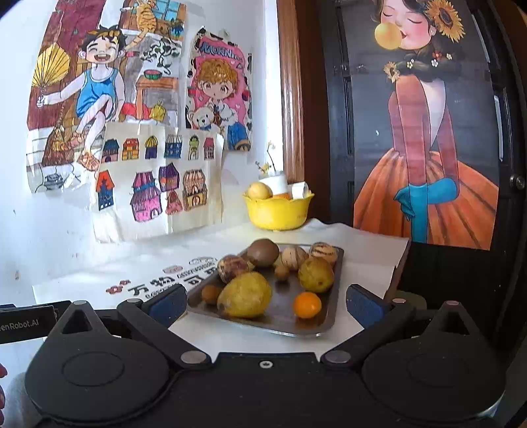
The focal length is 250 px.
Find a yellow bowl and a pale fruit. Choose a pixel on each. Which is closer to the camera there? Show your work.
Yellow bowl: pixel (275, 213), depth ≈ 66.2 cm
Pale fruit: pixel (246, 298), depth ≈ 28.1 cm
Comparison: 28.1 < 66.2
Answer: pale fruit
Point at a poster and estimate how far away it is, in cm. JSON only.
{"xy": [108, 60], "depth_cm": 36.4}
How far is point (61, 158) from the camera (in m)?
0.346
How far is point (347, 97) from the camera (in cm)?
84.2
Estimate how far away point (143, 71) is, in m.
0.445
